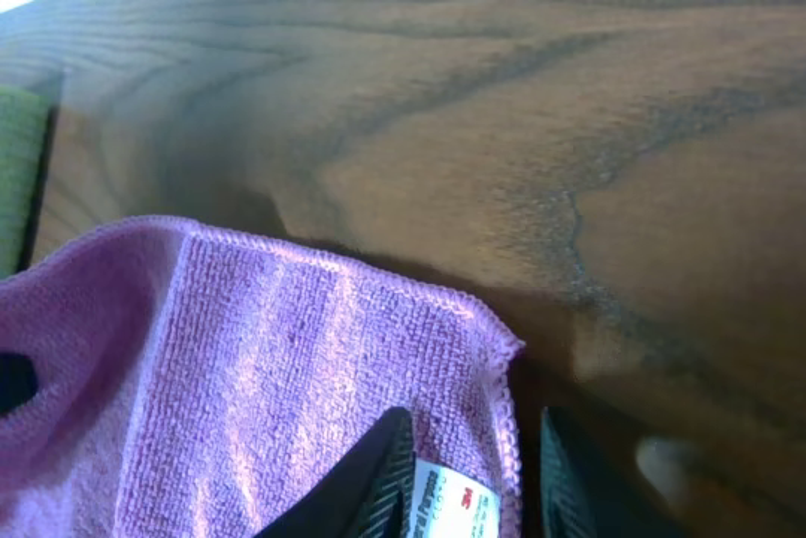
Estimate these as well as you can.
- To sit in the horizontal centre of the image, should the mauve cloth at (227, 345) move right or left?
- Right
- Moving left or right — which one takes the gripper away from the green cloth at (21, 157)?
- Right
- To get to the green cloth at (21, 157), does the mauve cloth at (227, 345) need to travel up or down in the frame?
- Up
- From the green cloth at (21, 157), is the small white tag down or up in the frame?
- Down
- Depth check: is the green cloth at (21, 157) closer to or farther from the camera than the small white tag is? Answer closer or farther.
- Farther
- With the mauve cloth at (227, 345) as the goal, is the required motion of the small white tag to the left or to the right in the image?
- Left
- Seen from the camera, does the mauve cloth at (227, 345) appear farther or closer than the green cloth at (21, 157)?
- Closer
